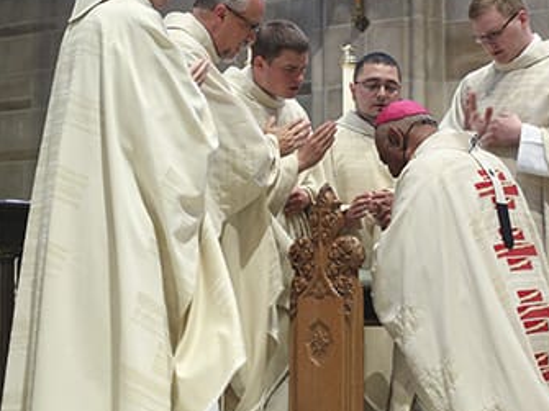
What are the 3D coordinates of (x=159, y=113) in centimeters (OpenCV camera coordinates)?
(-31, -25, 438)

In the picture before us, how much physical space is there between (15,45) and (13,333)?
9.49 m

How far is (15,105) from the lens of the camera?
532 inches

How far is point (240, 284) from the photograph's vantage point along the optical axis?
5300mm

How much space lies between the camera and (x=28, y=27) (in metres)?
13.5

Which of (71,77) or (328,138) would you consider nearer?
(71,77)

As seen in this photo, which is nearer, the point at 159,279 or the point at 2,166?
the point at 159,279

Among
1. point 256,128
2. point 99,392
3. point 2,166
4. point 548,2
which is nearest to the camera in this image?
point 99,392

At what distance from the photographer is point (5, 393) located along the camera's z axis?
430cm

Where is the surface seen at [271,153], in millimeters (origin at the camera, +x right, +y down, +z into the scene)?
(-11, -168, 5149)

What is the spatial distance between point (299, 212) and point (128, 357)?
1.52 meters

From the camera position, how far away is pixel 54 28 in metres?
13.3

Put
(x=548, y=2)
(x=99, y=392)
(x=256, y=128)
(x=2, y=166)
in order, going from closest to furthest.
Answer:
(x=99, y=392)
(x=256, y=128)
(x=548, y=2)
(x=2, y=166)

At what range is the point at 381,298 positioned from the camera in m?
4.82

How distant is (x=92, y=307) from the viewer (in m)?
4.24

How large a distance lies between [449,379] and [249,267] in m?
0.95

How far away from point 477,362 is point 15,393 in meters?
1.32

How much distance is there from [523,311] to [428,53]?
6.34m

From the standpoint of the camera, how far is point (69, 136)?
4336mm

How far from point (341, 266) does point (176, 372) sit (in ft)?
2.50

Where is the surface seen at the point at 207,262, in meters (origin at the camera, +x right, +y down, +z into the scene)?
(-0.19, 0.16, 4.54)

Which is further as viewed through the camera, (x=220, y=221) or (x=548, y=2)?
(x=548, y=2)

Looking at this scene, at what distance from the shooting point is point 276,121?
5741 millimetres
